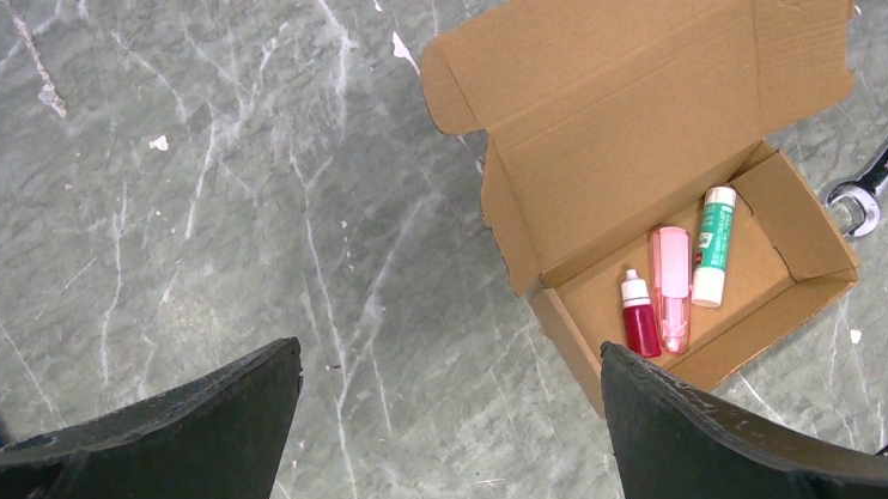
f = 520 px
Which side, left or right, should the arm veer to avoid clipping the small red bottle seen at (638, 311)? Left
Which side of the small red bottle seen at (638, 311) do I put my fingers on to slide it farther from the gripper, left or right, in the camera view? Left
